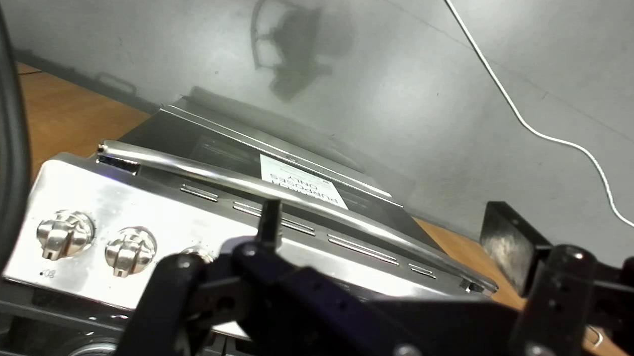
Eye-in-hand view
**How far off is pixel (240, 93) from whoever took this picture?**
It's roughly 128.2 cm from the lens.

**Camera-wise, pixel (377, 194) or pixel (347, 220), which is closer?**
Pixel (347, 220) is nearer the lens.

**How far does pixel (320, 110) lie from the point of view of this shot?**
It's 135.6 cm away.

